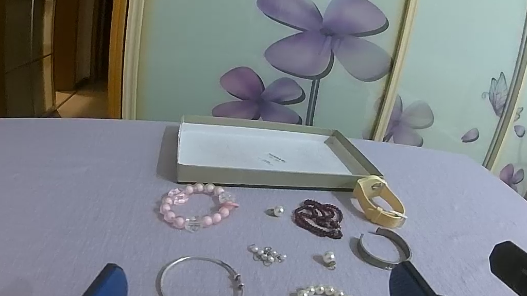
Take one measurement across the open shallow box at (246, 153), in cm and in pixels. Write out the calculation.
Real size ≈ 31.0 cm
Edges: (175, 149), (368, 160)
Apparent size = √((368 - 175)² + (160 - 149)²) = 193 px
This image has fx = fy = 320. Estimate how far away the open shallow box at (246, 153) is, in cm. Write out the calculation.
Distance = focal length · real size / apparent size = 320 · 31.0 / 193 = 51.4 cm
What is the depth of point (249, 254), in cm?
30.1
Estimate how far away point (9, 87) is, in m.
1.490
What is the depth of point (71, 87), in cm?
288.8
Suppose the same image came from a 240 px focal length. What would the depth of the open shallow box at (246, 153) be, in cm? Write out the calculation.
Distance = focal length · real size / apparent size = 240 · 31.0 / 193 = 38.5 cm
